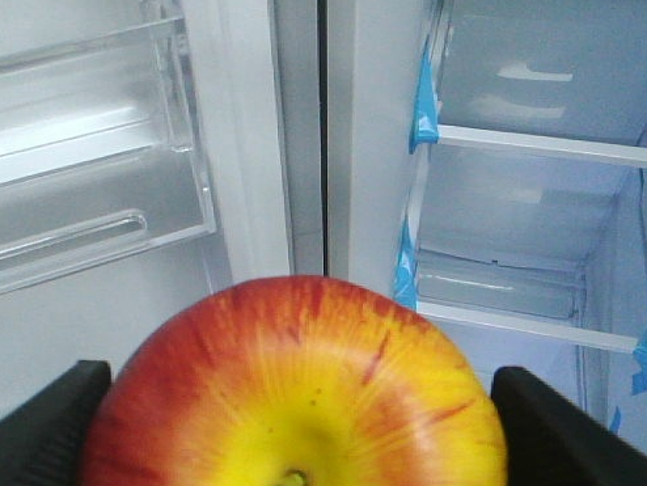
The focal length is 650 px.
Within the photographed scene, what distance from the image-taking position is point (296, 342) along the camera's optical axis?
0.098 metres

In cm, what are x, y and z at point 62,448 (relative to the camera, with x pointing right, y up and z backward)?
(-3.8, -3.0, -9.3)

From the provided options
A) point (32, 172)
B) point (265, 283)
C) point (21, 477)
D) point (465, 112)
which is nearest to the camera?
point (21, 477)

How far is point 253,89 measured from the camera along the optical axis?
30.0cm

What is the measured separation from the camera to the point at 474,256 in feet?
3.912

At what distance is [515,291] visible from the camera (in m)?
1.169

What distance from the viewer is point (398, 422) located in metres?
0.094

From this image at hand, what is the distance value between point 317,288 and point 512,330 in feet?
2.228

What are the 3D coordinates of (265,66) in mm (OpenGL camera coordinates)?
(-27, 82, -300)

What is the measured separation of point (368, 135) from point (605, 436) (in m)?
0.241

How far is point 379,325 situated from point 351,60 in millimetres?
247

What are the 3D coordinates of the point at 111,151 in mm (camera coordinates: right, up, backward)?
(-94, 41, -288)

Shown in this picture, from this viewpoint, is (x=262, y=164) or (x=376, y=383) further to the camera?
(x=262, y=164)

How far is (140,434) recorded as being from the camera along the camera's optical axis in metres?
0.094

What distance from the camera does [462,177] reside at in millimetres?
1091

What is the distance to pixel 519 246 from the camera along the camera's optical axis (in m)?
1.162

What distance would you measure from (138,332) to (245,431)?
1.158 feet

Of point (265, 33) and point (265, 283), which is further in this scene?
point (265, 33)

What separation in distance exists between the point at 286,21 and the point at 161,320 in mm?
212

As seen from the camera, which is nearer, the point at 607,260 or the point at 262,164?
the point at 262,164

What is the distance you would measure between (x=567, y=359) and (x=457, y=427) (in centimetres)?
104.6

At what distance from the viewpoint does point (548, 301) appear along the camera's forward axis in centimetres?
114.5

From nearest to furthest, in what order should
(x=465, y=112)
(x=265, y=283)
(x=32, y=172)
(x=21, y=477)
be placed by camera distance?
(x=21, y=477)
(x=265, y=283)
(x=32, y=172)
(x=465, y=112)
